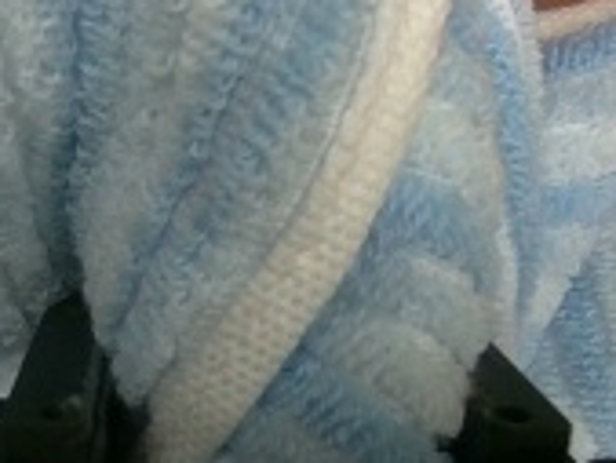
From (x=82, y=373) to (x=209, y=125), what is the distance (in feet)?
0.090

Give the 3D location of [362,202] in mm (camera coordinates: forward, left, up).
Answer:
(74, -5, 3)

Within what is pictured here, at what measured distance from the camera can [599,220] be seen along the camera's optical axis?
0.369 feet

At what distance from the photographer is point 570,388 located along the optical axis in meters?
0.109

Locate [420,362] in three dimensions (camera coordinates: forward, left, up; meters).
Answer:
(0.078, -0.011, -0.013)

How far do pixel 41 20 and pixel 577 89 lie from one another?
2.53 inches

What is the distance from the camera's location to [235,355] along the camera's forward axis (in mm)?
75

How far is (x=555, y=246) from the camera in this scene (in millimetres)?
107

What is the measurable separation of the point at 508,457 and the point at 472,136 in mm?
31

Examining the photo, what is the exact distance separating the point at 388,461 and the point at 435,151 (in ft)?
0.099

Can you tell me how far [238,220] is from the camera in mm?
74

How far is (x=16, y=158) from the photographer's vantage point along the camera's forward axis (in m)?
0.077

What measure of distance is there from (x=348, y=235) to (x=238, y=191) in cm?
1.1

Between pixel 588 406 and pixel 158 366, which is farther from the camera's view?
pixel 588 406

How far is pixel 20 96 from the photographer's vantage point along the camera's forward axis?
0.246 feet

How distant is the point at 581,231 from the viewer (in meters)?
0.110

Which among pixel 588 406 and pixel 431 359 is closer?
pixel 431 359

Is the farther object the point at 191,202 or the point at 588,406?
the point at 588,406

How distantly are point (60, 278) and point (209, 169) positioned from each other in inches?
0.97

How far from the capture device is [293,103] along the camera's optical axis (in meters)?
0.073

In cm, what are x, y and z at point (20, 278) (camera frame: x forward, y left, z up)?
(8.4, 3.2, -0.5)
